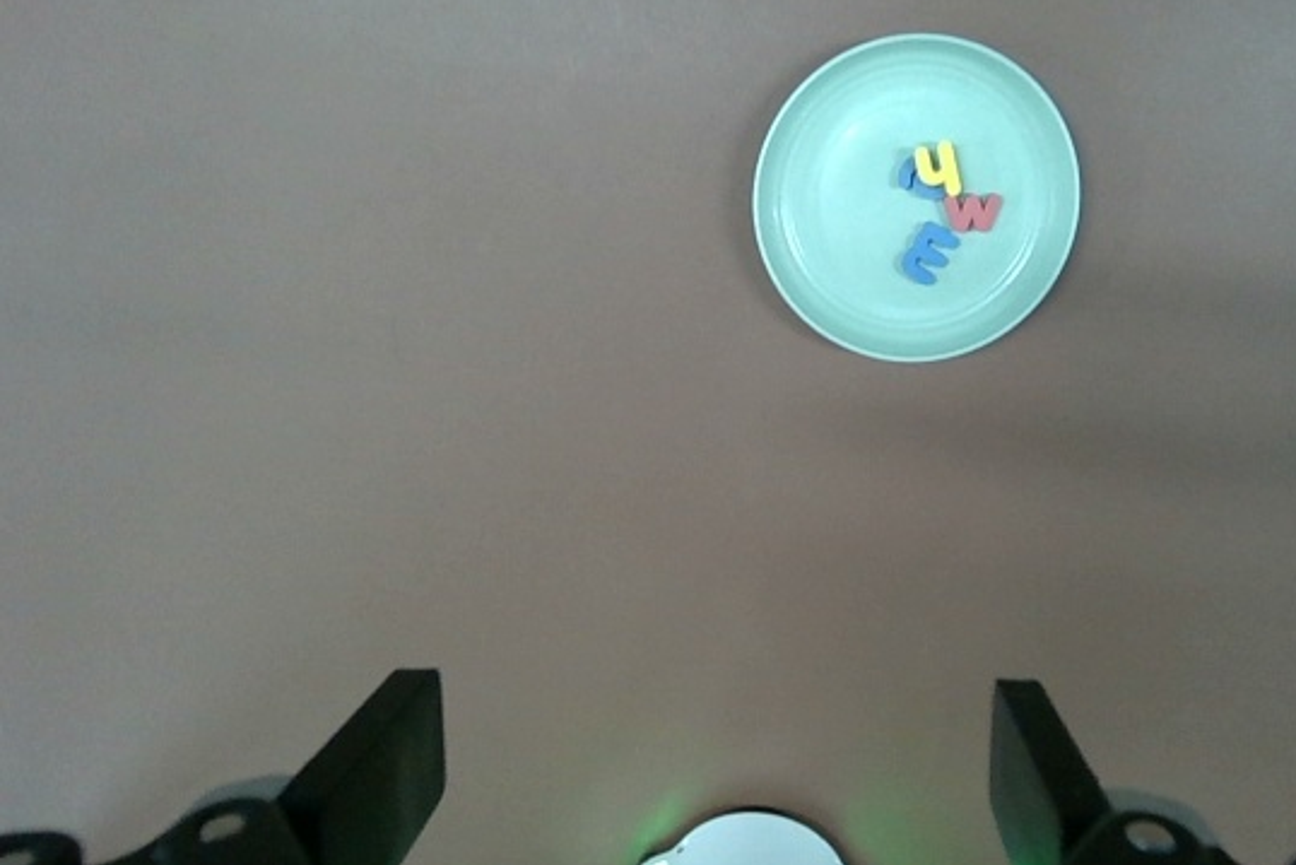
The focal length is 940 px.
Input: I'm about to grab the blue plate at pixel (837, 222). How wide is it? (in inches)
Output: about 7.8 in
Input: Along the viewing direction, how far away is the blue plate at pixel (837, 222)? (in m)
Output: about 0.599 m
